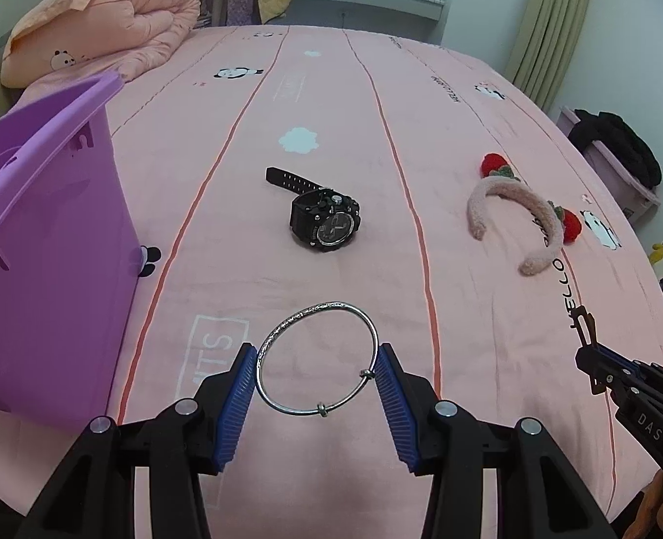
[request] Which object lies further away from the lens, pixel (262, 43) or pixel (78, 336)?
[reply] Pixel (262, 43).
[request] Is pixel (186, 196) in excess of 21 inches from the lens? (yes/no)
[reply] No.
[request] What is the depth value of pixel (127, 264)?
[reply] About 8.8 inches.
